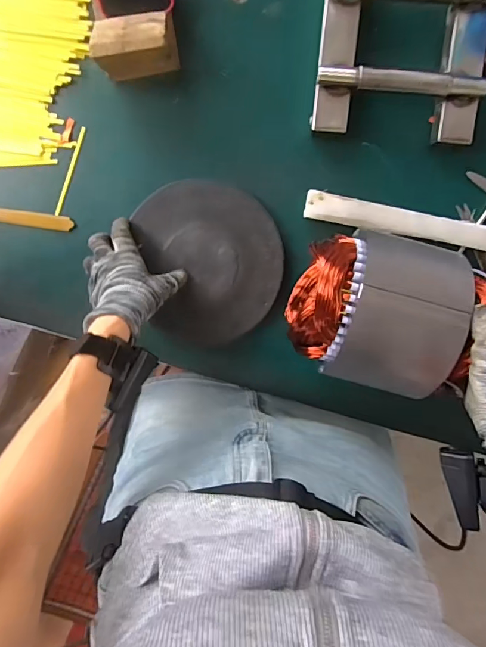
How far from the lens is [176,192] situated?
49.3cm

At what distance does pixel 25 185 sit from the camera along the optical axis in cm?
51.7

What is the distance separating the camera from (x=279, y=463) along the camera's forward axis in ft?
1.37

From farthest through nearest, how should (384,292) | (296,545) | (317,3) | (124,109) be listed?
(124,109)
(317,3)
(384,292)
(296,545)

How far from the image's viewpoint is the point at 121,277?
0.45 m

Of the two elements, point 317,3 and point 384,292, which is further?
point 317,3

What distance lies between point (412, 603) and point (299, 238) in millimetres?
361

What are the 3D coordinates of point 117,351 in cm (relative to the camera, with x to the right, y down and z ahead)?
(-11.7, 2.6, 40.3)

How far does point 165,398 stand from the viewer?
2.012 ft

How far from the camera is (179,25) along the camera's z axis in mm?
478

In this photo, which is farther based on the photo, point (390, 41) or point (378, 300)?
point (390, 41)

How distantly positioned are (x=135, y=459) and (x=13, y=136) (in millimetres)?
410

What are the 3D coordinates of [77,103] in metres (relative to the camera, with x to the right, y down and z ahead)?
(-0.196, -0.261, 0.501)

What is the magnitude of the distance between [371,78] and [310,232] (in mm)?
172

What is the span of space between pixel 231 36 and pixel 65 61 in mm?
193

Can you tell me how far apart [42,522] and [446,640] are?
0.879 ft

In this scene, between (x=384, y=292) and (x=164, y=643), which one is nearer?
(x=164, y=643)

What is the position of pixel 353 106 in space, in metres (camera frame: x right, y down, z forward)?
(0.122, -0.240, 0.467)

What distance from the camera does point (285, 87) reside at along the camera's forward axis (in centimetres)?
47.9

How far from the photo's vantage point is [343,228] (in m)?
0.49

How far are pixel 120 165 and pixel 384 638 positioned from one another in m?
0.51

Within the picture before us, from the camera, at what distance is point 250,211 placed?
1.638 ft

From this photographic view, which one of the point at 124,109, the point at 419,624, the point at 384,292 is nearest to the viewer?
the point at 419,624
